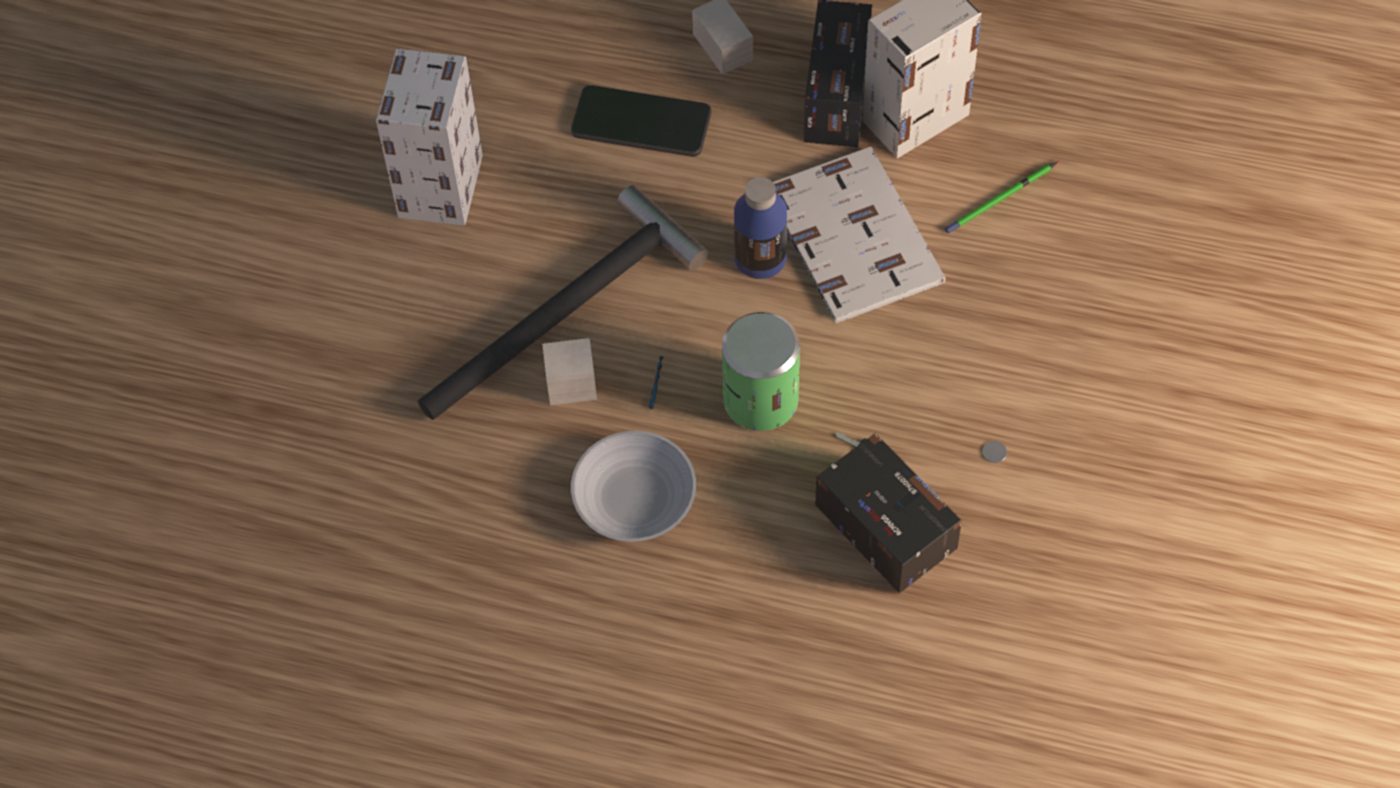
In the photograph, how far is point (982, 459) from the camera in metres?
2.37

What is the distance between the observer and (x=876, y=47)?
96.40 inches

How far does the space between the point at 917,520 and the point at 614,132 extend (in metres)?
0.57

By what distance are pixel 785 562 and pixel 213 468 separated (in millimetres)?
568

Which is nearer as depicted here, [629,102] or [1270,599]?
[1270,599]

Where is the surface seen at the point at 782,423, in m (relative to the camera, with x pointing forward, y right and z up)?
(2.386, 0.081, -0.029)

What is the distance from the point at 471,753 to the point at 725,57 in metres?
0.81

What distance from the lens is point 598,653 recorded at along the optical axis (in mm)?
2275

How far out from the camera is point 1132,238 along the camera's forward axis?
2495mm

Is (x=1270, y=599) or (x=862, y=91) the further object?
(x=862, y=91)

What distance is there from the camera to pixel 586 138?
2.57 m

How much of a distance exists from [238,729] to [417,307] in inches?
18.81

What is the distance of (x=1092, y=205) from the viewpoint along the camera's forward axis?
2516 mm

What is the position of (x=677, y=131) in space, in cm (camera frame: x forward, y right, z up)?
(256.5, -2.4, 27.6)

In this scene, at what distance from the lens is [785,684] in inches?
88.79

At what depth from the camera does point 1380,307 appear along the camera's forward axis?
8.027ft
